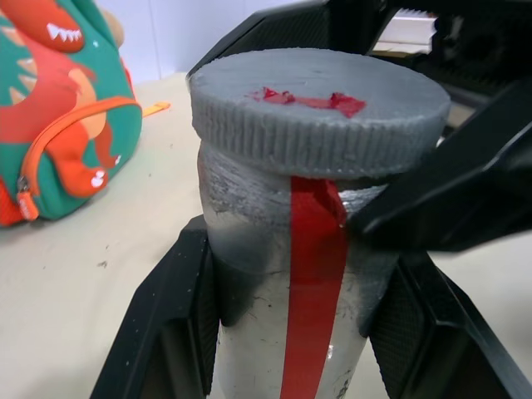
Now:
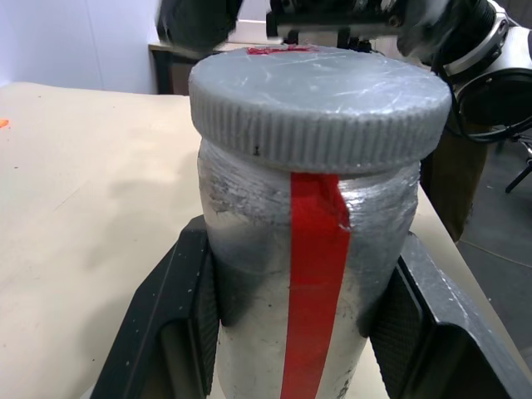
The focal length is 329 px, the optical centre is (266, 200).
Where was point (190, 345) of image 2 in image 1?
on the gripper
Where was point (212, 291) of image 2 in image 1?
on the gripper
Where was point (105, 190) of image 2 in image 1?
hidden
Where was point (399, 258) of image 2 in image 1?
on the gripper
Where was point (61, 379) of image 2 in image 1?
hidden
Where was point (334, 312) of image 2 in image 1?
on the gripper
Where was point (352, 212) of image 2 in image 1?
moved
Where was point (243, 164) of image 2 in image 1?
moved
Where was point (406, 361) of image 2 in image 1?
on the gripper
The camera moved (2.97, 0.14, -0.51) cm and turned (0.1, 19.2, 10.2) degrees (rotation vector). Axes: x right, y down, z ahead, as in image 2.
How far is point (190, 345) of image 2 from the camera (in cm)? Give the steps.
In image 1: it moves with the camera, so can't triangulate
Depth by eye ≈ 6.1 cm
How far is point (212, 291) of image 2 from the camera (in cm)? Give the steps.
In image 1: it moves with the camera, so can't triangulate
Depth by eye ≈ 7.2 cm
